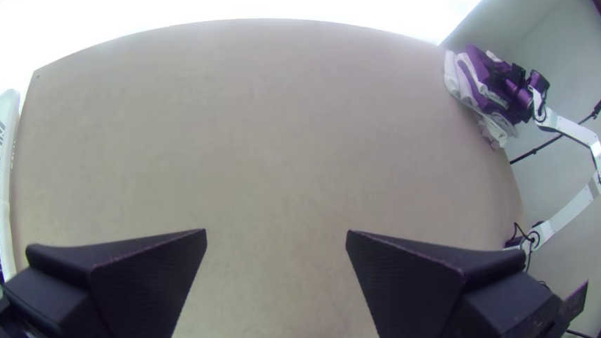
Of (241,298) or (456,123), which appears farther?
(456,123)

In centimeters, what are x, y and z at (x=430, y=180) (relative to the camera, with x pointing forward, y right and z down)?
(39.8, 23.9, 1.9)

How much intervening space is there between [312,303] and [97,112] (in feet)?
1.270

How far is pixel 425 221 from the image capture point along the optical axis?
36.2 cm

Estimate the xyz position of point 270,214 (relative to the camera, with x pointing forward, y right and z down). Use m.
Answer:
(0.281, -0.036, 0.053)

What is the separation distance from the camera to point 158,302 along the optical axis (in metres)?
0.060

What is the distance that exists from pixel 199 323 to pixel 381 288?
0.226 m

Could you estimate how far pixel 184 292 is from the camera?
79mm

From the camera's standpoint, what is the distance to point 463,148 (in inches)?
19.14

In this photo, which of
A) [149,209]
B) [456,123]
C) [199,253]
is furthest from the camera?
[456,123]

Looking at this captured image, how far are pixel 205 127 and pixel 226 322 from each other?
0.241 meters

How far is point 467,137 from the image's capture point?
51.3 cm

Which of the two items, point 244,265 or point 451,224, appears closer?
point 244,265

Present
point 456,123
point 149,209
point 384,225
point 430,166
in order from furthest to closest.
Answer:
point 456,123
point 430,166
point 384,225
point 149,209

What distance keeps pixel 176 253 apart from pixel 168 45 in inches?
15.08

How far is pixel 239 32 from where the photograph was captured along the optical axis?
376 millimetres

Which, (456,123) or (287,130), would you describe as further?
(456,123)

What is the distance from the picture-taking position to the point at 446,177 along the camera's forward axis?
0.422m

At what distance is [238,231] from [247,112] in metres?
0.162

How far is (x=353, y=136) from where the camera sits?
1.207 feet

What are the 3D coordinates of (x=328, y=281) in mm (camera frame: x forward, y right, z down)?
(274, 38, 139)

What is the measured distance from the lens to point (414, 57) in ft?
1.825

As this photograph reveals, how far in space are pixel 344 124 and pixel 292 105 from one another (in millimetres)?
87
